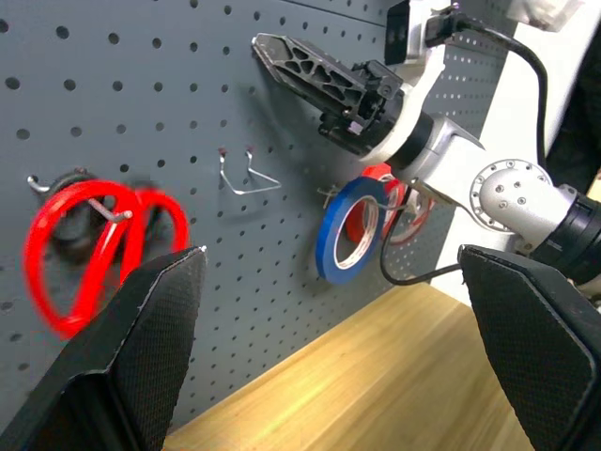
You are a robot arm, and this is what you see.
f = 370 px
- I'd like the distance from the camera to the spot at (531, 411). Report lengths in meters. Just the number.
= 0.073
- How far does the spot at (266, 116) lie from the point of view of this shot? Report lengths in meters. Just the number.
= 0.299
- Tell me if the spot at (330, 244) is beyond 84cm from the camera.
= No.
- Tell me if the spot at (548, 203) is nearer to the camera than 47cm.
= Yes.
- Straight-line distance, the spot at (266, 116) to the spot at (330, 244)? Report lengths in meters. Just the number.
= 0.144
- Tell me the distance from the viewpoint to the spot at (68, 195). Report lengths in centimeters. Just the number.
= 19.7
